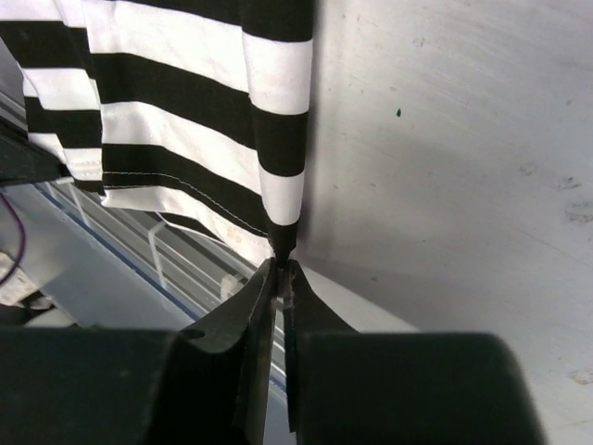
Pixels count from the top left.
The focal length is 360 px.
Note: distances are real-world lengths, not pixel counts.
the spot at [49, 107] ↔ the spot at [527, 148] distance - 0.211 meters
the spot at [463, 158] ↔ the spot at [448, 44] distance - 0.027 meters
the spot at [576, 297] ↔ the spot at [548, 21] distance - 0.067 meters
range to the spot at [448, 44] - 0.079 meters
